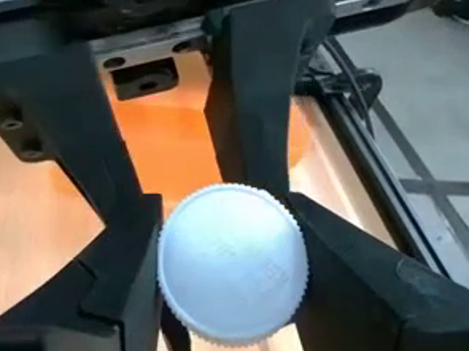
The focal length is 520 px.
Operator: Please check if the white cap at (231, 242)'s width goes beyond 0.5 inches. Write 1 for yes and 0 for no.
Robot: 1
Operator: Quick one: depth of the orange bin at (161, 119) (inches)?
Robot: 13.5 inches
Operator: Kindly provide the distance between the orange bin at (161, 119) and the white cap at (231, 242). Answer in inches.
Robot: 10.4 inches
